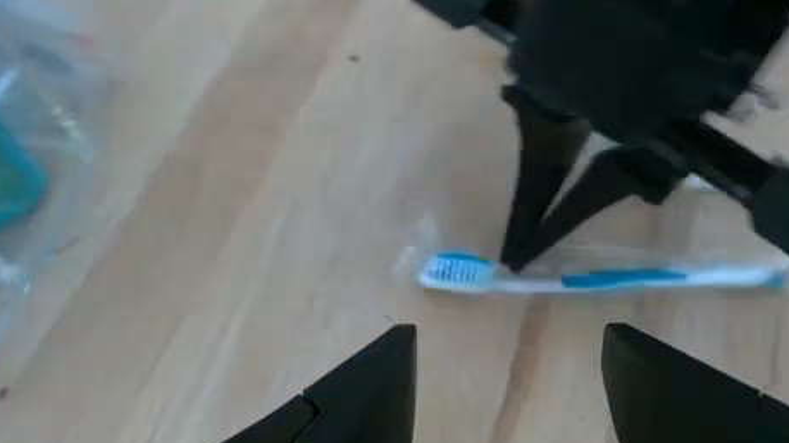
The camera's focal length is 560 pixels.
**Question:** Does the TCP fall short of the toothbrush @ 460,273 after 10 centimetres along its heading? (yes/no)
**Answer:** yes

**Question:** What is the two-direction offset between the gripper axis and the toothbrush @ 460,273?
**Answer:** 0.8 centimetres left, then 4.2 centimetres down

